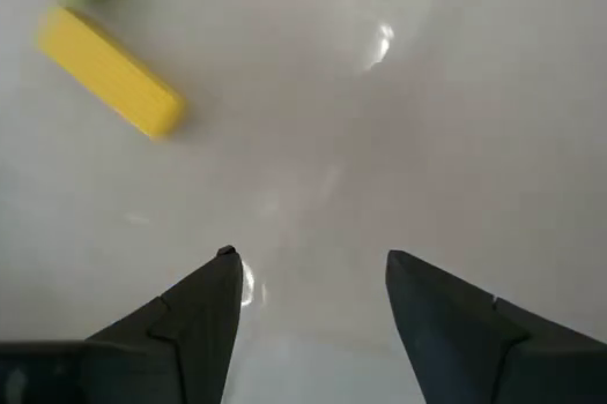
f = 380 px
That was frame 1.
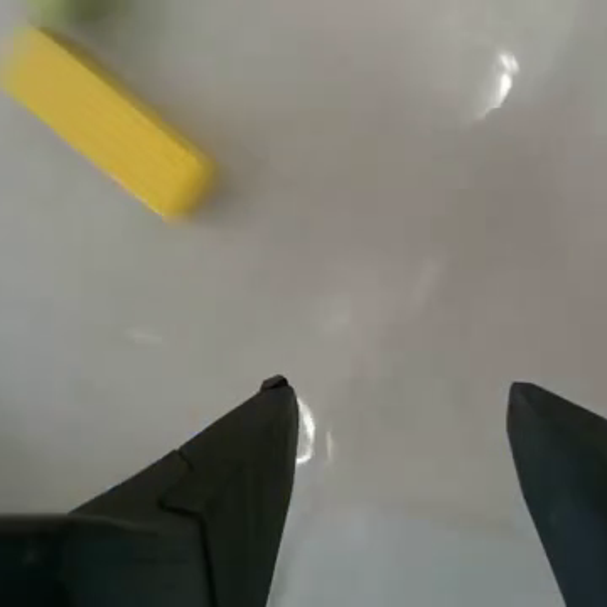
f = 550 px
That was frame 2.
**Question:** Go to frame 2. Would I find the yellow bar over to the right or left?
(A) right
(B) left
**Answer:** B

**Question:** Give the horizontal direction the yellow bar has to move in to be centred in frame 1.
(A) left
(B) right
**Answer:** B

